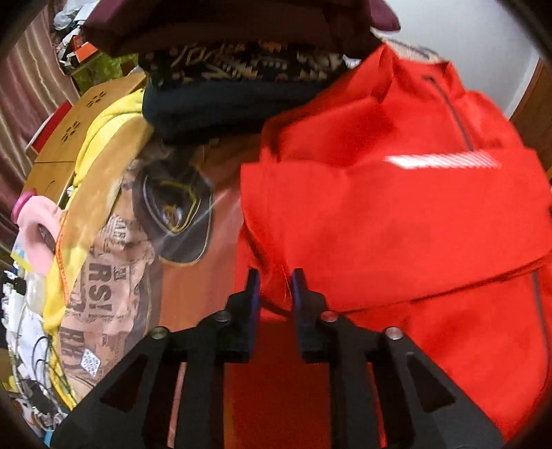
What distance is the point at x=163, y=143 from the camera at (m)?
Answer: 0.246m.
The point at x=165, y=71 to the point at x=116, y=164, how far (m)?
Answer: 0.123m.
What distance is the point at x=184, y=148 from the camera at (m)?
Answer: 0.249m.
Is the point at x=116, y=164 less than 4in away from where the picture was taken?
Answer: No.
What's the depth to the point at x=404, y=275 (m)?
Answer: 0.108m.
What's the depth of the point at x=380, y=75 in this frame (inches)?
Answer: 6.6in.
